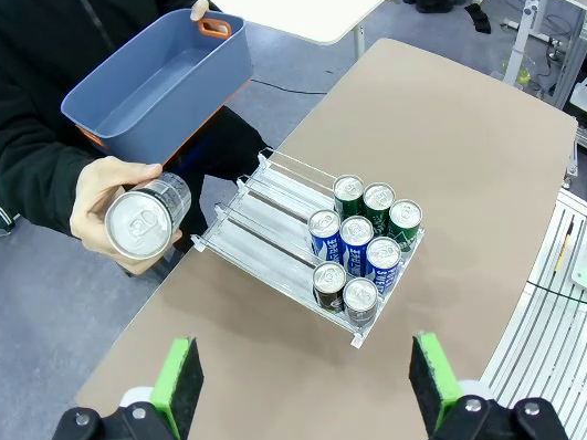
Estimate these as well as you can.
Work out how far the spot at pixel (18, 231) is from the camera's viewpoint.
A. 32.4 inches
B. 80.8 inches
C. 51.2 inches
B
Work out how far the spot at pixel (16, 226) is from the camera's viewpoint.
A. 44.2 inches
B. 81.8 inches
B
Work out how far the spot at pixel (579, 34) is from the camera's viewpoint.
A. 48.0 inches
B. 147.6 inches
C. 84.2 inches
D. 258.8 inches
A
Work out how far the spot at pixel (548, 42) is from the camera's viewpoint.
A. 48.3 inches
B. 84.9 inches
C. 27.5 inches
B
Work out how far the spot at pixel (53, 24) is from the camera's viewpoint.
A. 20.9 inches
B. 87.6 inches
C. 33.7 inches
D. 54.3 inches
A
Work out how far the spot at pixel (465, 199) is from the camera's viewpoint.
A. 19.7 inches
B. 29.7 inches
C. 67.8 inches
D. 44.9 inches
B
